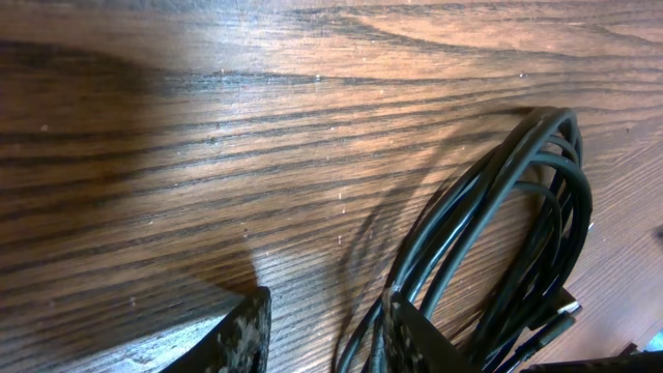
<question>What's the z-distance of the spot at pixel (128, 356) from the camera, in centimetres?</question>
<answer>8.5</answer>
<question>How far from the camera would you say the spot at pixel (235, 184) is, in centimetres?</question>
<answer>8.5</answer>
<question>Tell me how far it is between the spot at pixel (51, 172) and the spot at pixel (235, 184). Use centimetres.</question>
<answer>3.6</answer>
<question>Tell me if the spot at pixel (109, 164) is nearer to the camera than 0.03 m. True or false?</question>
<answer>False.</answer>
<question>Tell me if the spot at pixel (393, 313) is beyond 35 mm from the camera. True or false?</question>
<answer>True.</answer>
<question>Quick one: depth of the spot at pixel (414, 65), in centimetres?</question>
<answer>10.2</answer>
